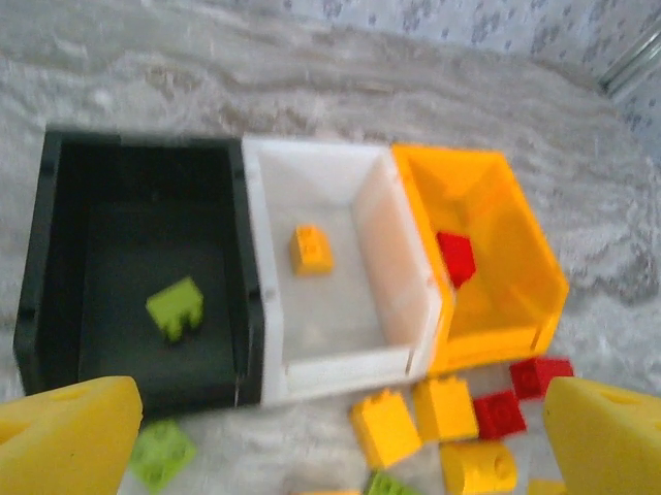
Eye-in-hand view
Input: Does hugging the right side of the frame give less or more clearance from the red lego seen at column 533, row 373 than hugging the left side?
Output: Less
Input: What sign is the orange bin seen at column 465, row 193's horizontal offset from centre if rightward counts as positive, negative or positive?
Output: Positive
